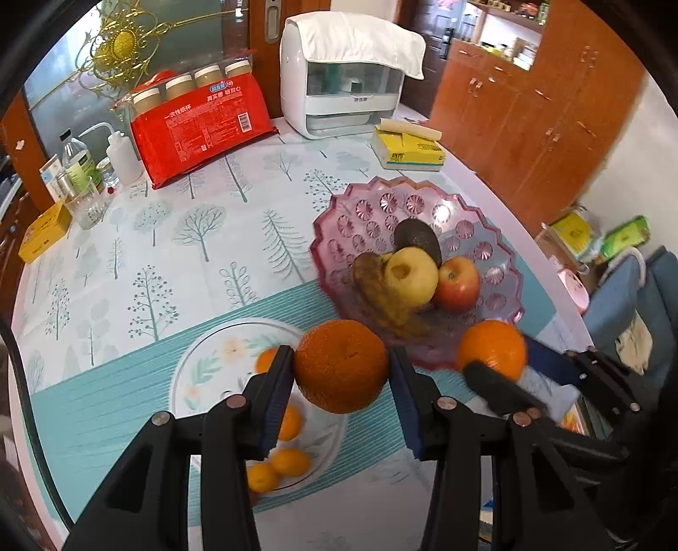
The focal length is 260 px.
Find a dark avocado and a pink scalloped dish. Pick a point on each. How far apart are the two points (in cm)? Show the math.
Dark avocado: at (413, 232), depth ~ 32.1 cm
Pink scalloped dish: at (361, 218), depth ~ 34.4 cm
Offset in the image plane ~ 6.9 cm
Depth offset = 34.4 - 32.1 = 2.3 cm
Straight-line distance = sqrt(offset in the image plane**2 + depth offset**2) = sqrt(6.9**2 + 2.3**2) = 7.3 cm
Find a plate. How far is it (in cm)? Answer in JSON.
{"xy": [215, 368], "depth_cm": 26.3}
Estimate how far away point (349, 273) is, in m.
0.30
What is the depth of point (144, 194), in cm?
39.6
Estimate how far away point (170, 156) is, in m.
0.37
